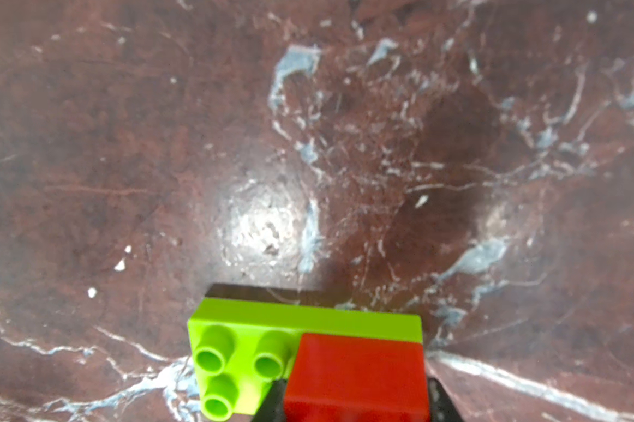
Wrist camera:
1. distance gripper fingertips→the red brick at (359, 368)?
around 1.2cm
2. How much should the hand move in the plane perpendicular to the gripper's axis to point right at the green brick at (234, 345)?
left 3.4cm, then up 0.5cm
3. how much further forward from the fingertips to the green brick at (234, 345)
around 1.0cm
